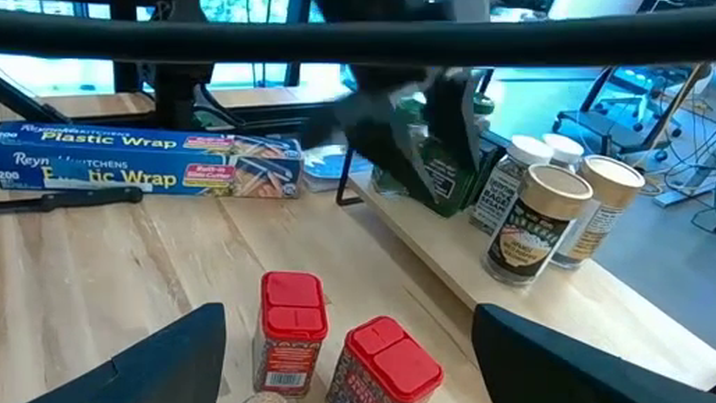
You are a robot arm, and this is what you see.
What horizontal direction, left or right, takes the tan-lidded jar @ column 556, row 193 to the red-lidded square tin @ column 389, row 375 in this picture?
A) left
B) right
A
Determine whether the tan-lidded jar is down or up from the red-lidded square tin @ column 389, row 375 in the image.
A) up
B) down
A
